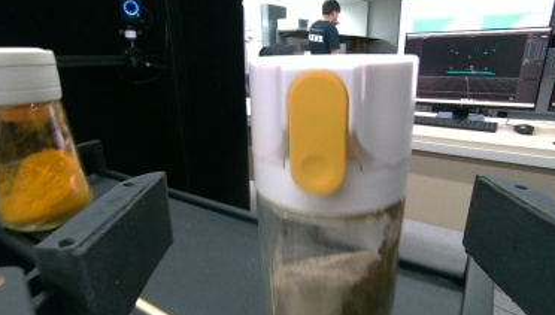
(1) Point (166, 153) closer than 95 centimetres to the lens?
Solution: Nope.
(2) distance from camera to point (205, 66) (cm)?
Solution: About 136.7 centimetres from the camera.
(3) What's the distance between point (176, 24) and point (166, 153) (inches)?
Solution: Roughly 20.1 inches in a straight line.
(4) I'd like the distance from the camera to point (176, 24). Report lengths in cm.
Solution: Maybe 122.5 centimetres.
